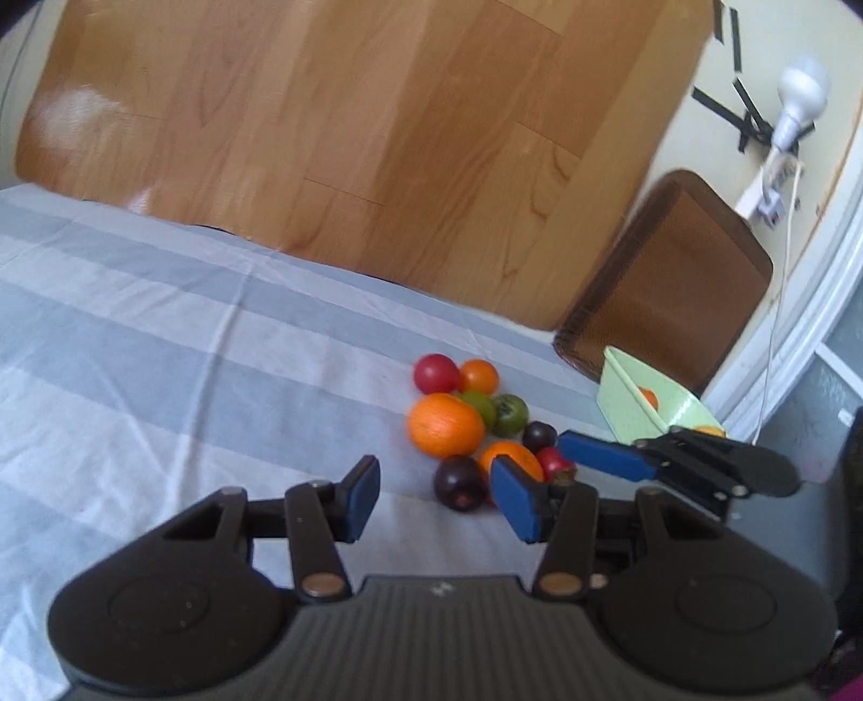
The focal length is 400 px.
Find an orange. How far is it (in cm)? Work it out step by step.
Pixel: (445, 427)
Edge pixels: (412, 408), (478, 446)
Span in the image = √((478 - 412)² + (446 - 408)²) = 76 px
Physical span ≈ 4.0 cm
Distance = focal length × physical span / span in the image = 400 × 4.0 / 76 = 21.1 cm
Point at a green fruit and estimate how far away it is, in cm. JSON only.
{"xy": [513, 417], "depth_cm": 25.3}
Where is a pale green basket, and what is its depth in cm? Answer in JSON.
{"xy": [627, 412], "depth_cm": 33.6}
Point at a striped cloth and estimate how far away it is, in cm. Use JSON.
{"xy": [172, 363], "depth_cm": 17.7}
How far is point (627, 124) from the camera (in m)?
0.364
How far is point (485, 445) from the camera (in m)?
0.249
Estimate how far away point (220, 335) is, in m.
0.216
